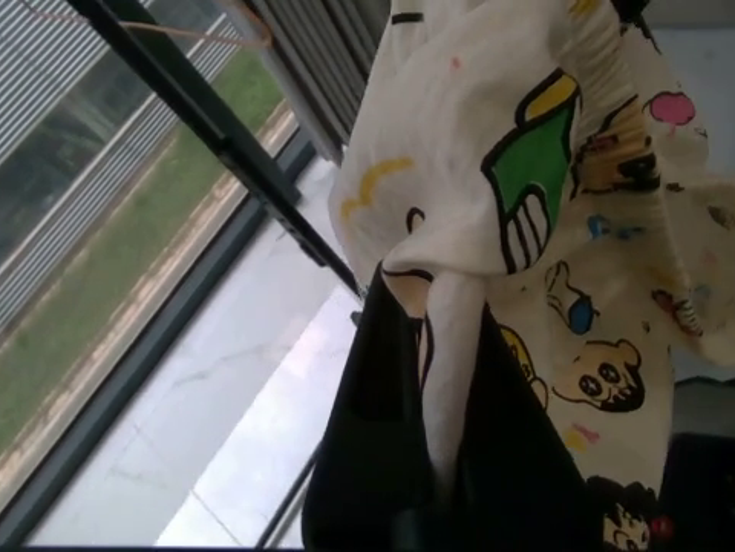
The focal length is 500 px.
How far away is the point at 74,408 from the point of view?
1249mm

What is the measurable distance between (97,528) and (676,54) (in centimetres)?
186.5

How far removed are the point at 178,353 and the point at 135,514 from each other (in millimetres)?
391

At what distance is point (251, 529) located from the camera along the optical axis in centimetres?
108.2

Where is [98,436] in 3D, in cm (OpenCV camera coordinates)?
(-68.8, 41.0, 128.5)

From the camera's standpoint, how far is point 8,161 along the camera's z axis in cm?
100.8

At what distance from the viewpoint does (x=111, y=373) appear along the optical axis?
4.262ft

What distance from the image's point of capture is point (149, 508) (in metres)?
1.168

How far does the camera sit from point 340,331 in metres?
1.233

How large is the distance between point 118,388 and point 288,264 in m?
0.540

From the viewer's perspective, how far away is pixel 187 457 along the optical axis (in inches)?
47.11

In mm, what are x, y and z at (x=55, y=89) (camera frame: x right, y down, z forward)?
(-642, -383, 1038)

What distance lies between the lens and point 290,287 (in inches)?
52.44

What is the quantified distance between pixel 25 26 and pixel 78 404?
2.790 feet

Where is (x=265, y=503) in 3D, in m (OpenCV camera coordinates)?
(-0.223, 0.499, 1.097)

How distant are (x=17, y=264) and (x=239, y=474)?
66.0 centimetres

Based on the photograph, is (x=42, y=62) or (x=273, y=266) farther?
(x=273, y=266)

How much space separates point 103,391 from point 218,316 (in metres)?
0.341

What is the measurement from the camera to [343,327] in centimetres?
123.8
